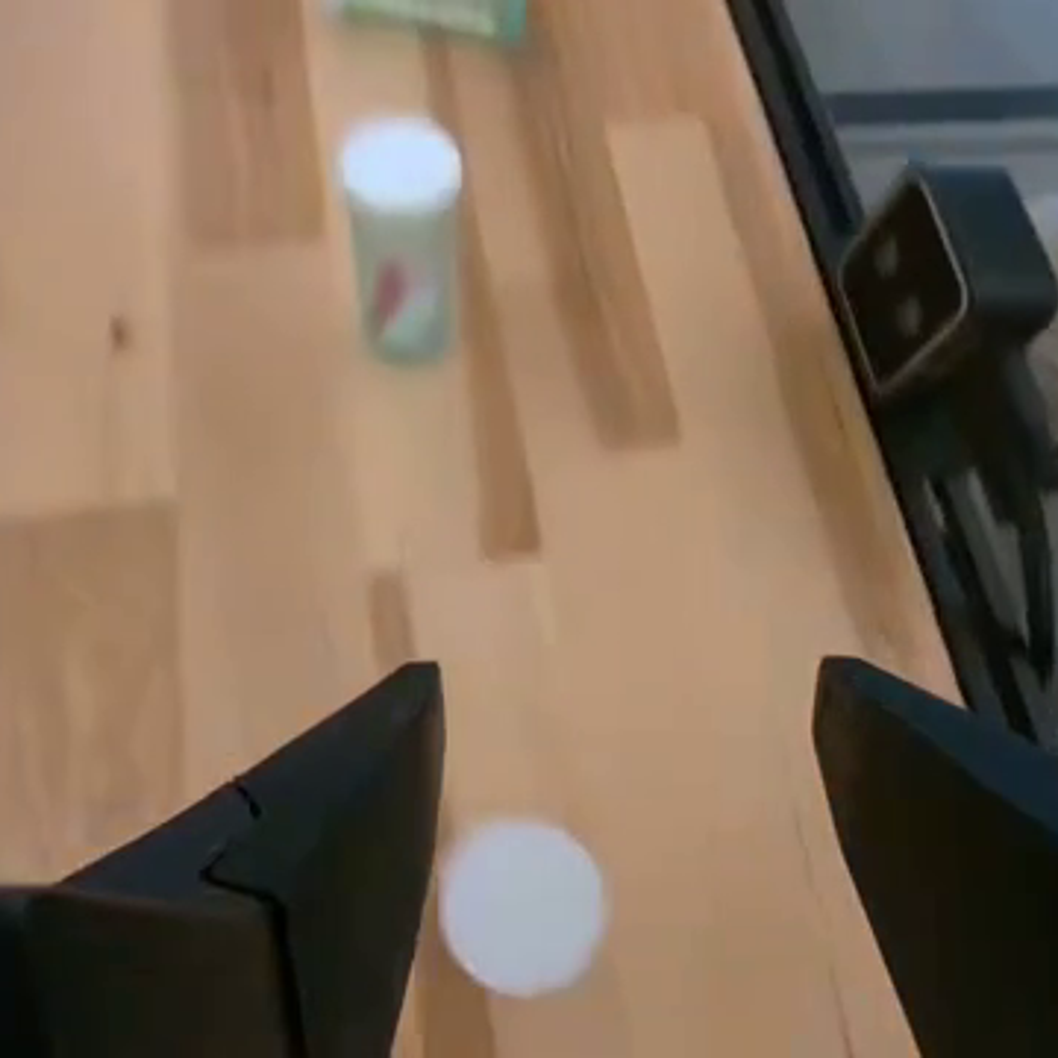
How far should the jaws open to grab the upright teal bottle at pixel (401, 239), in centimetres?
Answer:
2.3 centimetres
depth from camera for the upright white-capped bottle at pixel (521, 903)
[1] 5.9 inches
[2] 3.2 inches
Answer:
1
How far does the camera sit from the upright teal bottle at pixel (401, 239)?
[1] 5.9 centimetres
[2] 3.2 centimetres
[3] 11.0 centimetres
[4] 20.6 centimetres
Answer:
4
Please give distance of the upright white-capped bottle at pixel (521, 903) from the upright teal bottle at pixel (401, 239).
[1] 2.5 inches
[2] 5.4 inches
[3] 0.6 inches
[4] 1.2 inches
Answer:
2
